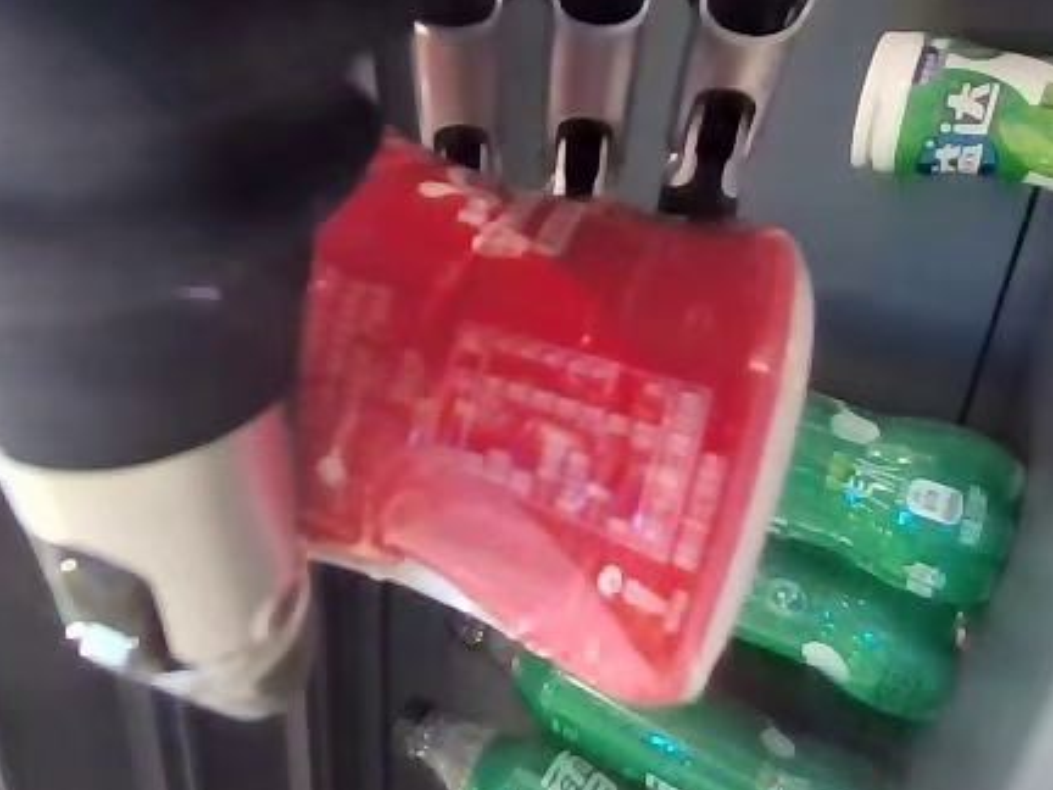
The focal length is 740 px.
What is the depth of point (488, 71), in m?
0.126
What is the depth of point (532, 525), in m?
0.085
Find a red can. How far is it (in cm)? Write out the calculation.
Location: (549, 405)
Opposite edges: (488, 623), (588, 203)
Span in the image = sqrt((588 - 488)^2 + (623 - 203)^2) = 432 px
Real span: about 5.4 cm
Depth = focal length * real span / span in the image = 740 * 5.4 / 432 = 9.3 cm
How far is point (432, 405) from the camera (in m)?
0.089
